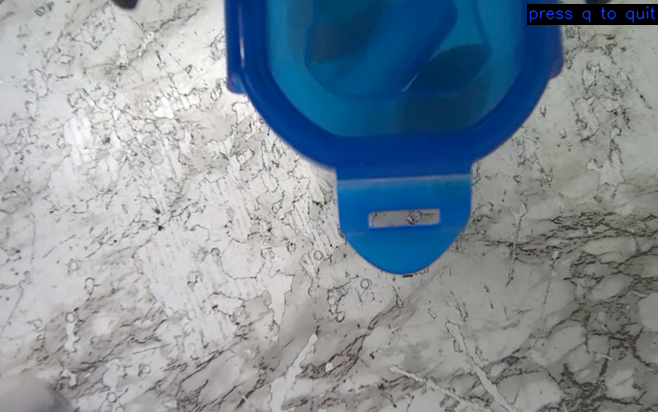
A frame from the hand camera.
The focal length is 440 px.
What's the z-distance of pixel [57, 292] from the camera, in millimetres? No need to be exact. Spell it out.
two hundred fifty-one millimetres
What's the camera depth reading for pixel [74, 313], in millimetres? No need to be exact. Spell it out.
two hundred forty-nine millimetres
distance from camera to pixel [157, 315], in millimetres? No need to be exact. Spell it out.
two hundred forty-five millimetres
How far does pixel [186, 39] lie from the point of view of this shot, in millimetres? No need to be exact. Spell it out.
two hundred sixty-four millimetres
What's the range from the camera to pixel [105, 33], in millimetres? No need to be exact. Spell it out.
two hundred sixty-eight millimetres
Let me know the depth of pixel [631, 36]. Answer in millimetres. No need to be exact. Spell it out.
two hundred forty-four millimetres
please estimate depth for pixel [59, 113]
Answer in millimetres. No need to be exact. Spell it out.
two hundred sixty-four millimetres
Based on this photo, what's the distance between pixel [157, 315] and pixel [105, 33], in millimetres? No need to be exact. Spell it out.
one hundred fifty-one millimetres
